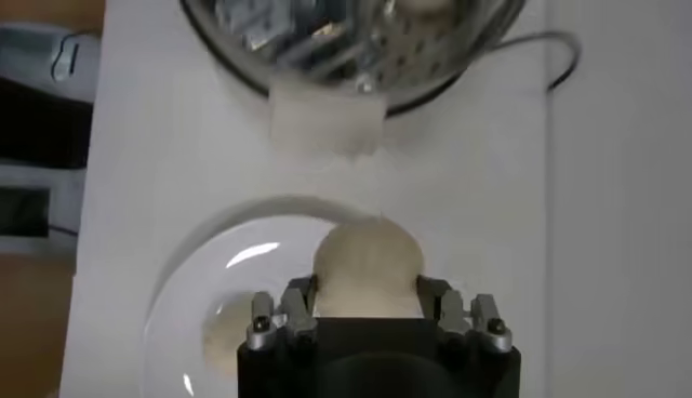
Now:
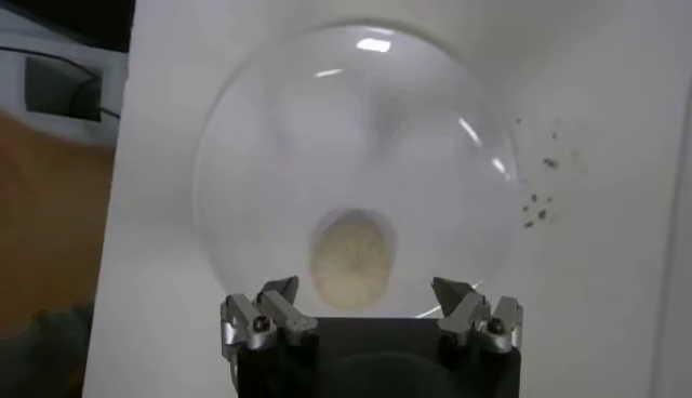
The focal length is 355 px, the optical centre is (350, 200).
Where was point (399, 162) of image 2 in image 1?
hidden
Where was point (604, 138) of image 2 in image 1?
[464, 292]
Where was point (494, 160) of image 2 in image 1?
hidden
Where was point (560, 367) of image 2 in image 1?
out of view
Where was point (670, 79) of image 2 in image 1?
[506, 243]
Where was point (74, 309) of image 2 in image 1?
out of view
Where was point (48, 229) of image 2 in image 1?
out of view
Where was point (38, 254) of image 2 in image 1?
out of view
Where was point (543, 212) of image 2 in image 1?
hidden
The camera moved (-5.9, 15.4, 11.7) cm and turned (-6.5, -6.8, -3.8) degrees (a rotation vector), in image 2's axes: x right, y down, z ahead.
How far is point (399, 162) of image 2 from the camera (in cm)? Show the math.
Same point in image 1: hidden, so can't triangulate
Depth by eye ≈ 36.2 cm
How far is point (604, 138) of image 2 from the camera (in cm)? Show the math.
Same point in image 1: (464, 292)
Lens distortion: small
With the camera's turn undone = (464, 292) rotated by (6.5, 6.8, 3.8) degrees = (504, 262)
Disparity in y = 262 - 138 = 124 px
Pixels from centre = 262 - 200 = 62 px
Depth = (focal length · move down - pixels from centre · move ahead) / disparity = (355 · 15.4 - 62 · 11.7) / 124 = (5467 - 725.4) / 124 = 4741.6 / 124 = 38.2 cm
